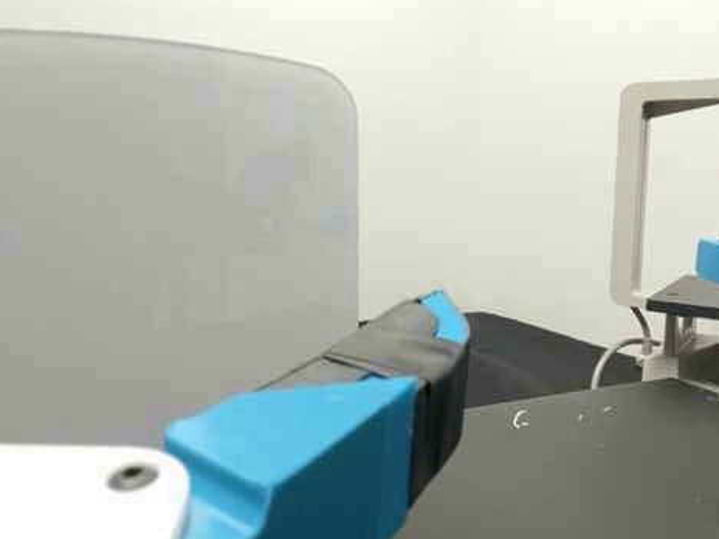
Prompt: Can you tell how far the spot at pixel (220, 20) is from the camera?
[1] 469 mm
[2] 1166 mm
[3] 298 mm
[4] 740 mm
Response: [2]

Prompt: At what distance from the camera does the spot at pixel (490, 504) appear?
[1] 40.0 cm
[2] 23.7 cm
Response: [1]

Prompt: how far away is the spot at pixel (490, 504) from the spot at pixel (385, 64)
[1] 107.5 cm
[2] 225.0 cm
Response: [1]

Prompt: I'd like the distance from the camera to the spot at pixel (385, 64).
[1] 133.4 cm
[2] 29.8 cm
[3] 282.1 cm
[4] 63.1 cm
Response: [1]

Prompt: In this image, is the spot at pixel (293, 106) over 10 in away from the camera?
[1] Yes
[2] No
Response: [1]

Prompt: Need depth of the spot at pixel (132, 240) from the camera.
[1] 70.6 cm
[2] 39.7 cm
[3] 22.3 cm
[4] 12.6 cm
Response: [2]

